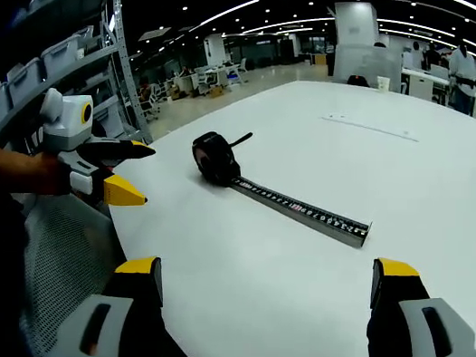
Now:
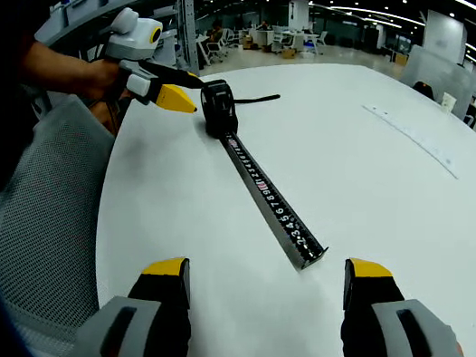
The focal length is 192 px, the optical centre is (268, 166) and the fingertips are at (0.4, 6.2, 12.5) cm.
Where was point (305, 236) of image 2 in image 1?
[351, 225]
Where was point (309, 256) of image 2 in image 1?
[362, 235]
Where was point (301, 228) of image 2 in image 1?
[345, 221]
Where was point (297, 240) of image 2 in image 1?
[348, 230]
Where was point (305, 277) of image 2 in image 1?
[366, 250]
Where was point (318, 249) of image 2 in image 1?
[365, 228]
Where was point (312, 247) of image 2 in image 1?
[360, 228]
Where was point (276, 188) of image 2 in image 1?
[308, 204]
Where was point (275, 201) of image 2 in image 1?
[314, 213]
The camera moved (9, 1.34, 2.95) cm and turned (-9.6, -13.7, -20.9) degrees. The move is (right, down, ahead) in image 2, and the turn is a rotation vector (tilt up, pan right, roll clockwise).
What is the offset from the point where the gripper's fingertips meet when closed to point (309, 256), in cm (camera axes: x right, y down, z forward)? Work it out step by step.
Same point in image 1: (362, 235)
Lens distortion: too large to triangulate
Depth by eye ≈ 15.2 cm
Right of the camera ≈ 3.7 cm
Down from the camera ≈ 7.9 cm
Offset = (right, down, depth) − fingertips = (3.7, 7.9, 15.2) − (0.4, 6.2, 12.5) = (3.3, 1.7, 2.7) cm
Between the fingers? no
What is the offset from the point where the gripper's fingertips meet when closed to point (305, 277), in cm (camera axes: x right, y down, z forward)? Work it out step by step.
Same point in image 1: (366, 250)
Lens distortion: too large to triangulate
Depth by eye ≈ 15.1 cm
Right of the camera ≈ 3.4 cm
Down from the camera ≈ 10.1 cm
Offset = (right, down, depth) − fingertips = (3.4, 10.1, 15.1) − (0.4, 6.2, 12.5) = (3.0, 3.9, 2.6) cm
Between the fingers? no
